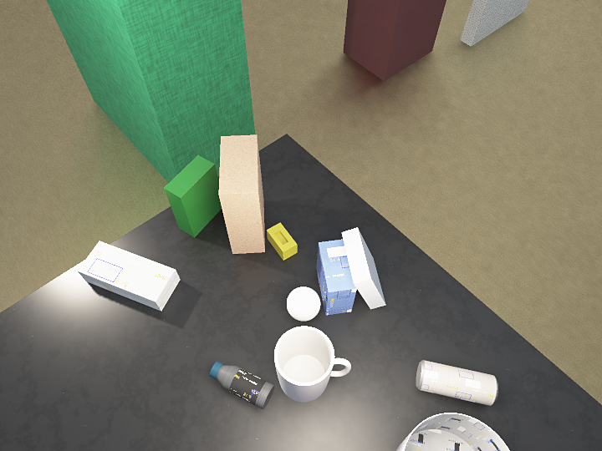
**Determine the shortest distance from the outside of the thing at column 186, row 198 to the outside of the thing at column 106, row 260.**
102 millimetres.

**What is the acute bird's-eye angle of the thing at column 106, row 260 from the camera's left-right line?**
22 degrees.

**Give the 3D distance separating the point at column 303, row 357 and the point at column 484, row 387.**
324 millimetres.

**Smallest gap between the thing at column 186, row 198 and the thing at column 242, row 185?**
21 millimetres.

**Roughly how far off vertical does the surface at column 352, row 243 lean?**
70 degrees.

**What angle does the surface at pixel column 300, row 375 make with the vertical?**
90 degrees.

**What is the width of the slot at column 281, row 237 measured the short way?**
14 millimetres.

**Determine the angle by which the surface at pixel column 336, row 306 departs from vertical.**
0 degrees.

